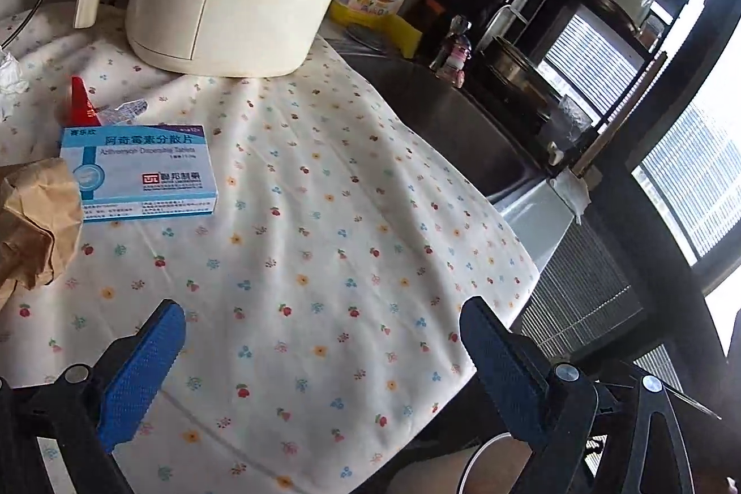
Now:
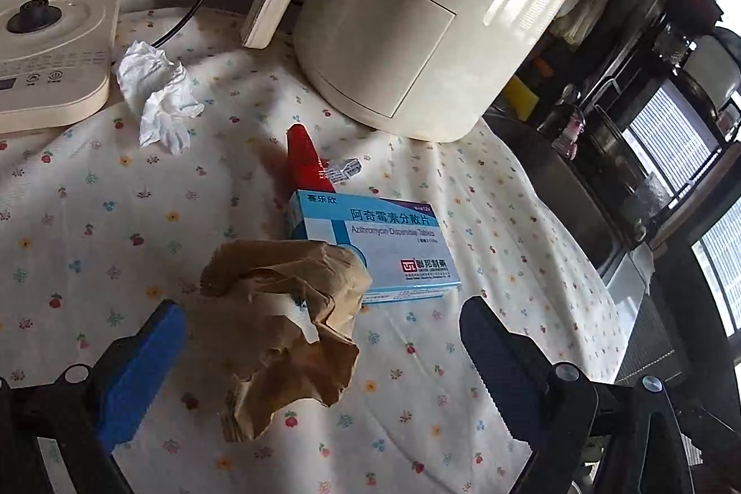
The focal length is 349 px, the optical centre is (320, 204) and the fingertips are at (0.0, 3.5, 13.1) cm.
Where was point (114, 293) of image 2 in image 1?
out of view
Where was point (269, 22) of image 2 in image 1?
[89, 1]
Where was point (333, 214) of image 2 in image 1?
[88, 142]
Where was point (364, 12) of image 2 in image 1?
out of view
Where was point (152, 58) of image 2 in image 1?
out of view
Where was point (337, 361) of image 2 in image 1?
[38, 249]
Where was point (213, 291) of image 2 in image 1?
out of view
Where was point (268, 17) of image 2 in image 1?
out of view
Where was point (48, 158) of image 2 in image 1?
out of view
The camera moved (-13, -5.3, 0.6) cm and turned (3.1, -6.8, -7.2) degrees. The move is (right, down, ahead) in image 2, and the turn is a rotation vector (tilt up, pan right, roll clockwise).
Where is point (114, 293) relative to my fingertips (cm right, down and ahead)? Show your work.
Match in image 1: out of view, so can't triangulate
Depth by eye ≈ 14.5 cm
Right of the camera ≈ -10.0 cm
Down from the camera ≈ 4.4 cm
Offset = (right, down, depth) - fingertips = (-10.0, 4.4, 14.5) - (0.0, 3.5, 13.1) = (-10.0, 0.9, 1.4) cm
Between the fingers? no
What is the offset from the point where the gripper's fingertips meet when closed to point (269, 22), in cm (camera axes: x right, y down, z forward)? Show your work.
Match in image 1: (89, 1)
Lens distortion: too large to triangulate
Depth by eye ≈ 28.2 cm
Right of the camera ≈ -4.5 cm
Down from the camera ≈ -16.5 cm
Offset = (right, down, depth) - fingertips = (-4.5, -16.5, 28.2) - (0.0, 3.5, 13.1) = (-4.5, -20.0, 15.1) cm
Between the fingers? no
